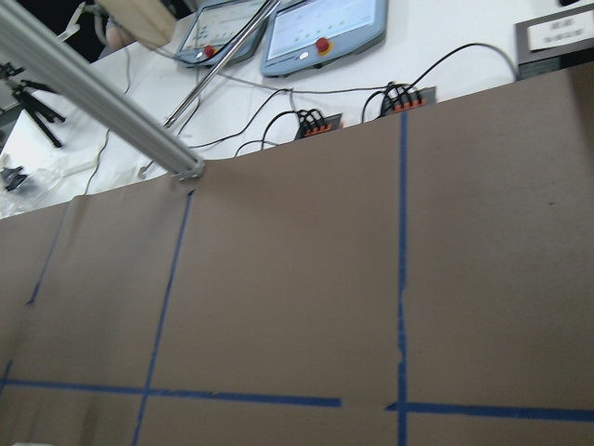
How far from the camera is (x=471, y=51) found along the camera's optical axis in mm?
740

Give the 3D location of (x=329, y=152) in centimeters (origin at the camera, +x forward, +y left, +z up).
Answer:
(67.2, -5.0, 10.8)

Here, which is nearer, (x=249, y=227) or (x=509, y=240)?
(x=509, y=240)

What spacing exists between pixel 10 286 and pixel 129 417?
21.35 inches

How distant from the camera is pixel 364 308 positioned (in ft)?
1.762

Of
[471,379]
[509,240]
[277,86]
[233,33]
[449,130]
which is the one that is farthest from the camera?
[233,33]

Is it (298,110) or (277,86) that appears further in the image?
(277,86)

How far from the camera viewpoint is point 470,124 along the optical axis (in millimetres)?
571

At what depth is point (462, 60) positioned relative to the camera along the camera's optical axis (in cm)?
74.0

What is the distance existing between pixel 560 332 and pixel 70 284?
84.5 centimetres

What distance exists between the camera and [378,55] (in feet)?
2.786

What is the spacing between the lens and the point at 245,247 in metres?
0.676

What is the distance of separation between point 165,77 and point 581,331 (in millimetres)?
1186

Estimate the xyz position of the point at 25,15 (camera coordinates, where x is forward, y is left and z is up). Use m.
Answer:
(0.532, 0.340, 0.257)

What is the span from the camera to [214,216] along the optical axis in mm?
741

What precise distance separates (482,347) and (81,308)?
0.710 meters

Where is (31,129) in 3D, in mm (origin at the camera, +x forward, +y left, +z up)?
(1575, 982, 338)

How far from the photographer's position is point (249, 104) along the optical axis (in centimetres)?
99.4

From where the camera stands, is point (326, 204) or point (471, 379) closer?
point (471, 379)

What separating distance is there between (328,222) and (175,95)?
0.760 m

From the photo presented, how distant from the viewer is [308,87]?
3.002ft

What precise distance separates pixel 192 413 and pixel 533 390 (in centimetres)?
42.7

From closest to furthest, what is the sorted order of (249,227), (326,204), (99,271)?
(326,204) < (249,227) < (99,271)
